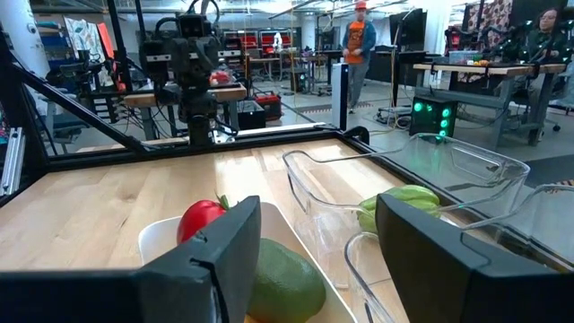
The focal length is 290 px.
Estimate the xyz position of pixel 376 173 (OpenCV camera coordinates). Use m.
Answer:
(0.175, 0.024, 0.573)

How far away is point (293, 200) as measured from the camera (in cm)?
47.3

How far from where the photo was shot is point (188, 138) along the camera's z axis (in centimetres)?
75.7

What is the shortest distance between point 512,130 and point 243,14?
12.101 feet

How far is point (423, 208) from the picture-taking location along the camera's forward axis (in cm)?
36.9

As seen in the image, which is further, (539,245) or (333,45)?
(333,45)

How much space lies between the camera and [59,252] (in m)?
0.353

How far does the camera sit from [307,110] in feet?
11.171

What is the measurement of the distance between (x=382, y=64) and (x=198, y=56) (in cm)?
378.3

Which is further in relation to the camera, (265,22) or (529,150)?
(265,22)

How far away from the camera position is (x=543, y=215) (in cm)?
32.7

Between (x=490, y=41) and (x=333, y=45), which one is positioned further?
(x=333, y=45)

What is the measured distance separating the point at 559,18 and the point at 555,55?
0.325 m

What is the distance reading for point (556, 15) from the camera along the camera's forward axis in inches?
105.44

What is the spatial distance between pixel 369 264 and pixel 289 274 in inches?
6.15

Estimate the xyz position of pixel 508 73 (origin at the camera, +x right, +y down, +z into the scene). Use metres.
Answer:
(1.635, -0.649, 2.127)

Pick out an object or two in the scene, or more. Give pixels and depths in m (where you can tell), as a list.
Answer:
- white tub [158,235]: 0.292 m
- chayote [402,196]

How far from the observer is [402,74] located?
3.510 metres
